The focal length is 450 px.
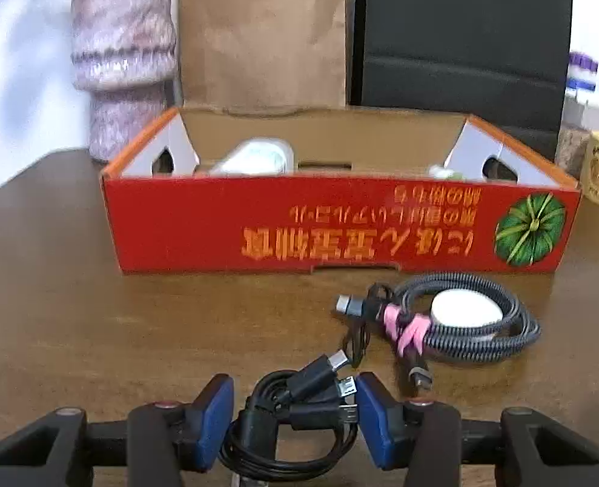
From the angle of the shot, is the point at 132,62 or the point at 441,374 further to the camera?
the point at 132,62

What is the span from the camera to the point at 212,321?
253 millimetres

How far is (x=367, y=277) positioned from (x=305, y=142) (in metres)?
0.235

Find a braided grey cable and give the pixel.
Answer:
[474,331]

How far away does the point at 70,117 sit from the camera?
605 millimetres

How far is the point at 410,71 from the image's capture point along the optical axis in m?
0.469

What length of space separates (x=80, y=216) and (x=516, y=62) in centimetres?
49.7

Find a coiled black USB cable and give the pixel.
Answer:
(292, 428)

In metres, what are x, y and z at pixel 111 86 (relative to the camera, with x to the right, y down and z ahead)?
(-0.212, -0.182, 0.462)

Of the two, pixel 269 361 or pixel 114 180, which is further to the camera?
pixel 114 180

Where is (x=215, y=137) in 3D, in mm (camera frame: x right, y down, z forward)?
(-91, -116, 480)

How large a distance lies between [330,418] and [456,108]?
44.1 cm

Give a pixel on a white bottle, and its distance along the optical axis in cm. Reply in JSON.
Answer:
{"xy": [255, 158], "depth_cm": 30.8}

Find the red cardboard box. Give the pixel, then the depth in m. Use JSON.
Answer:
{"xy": [334, 231], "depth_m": 0.285}

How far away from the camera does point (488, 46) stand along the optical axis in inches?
17.75

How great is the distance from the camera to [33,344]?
0.225m

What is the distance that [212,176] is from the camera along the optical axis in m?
0.262

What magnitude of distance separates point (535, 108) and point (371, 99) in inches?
8.02

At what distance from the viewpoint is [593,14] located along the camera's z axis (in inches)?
20.26

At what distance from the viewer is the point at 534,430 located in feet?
0.272

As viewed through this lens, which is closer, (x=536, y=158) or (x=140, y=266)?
(x=140, y=266)
